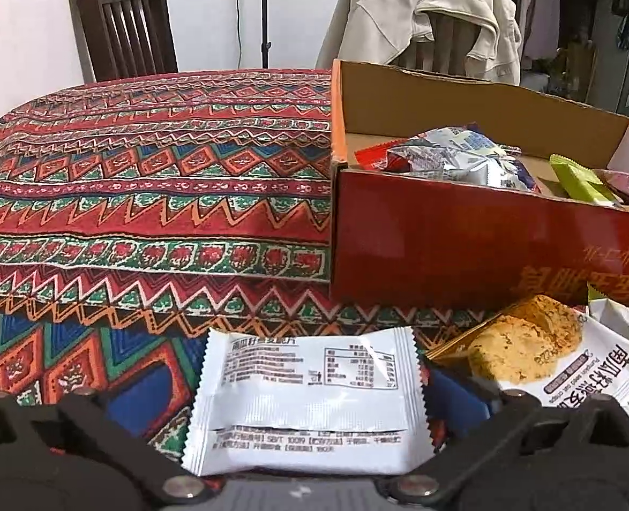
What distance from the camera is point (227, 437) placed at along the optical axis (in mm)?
123

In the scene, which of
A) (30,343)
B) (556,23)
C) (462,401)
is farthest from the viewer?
(556,23)

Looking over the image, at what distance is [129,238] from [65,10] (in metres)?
0.65

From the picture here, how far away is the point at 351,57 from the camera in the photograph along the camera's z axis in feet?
3.28

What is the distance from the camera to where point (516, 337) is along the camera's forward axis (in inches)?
5.52

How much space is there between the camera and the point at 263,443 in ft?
0.40

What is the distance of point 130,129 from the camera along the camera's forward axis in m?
0.37

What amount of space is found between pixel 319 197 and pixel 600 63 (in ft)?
12.96

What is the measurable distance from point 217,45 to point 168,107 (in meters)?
1.15

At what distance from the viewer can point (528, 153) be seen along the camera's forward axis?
1.168 ft

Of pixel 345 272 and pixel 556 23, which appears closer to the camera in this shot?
pixel 345 272

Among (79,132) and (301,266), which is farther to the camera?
(79,132)

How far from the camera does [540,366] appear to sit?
128 mm

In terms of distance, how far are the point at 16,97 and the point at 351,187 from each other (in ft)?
2.08

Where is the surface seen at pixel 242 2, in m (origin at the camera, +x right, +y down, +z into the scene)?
(-0.289, -1.061, 1.421)

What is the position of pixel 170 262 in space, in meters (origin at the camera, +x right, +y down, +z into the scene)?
(-0.078, 0.004, 0.209)

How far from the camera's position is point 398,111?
1.126 feet

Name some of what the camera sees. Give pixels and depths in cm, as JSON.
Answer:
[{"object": "biscuit packet", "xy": [557, 359], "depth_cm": 13.0}, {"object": "white snack packet", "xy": [306, 403], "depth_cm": 13.3}, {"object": "red cardboard box", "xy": [492, 252], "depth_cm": 16.1}]
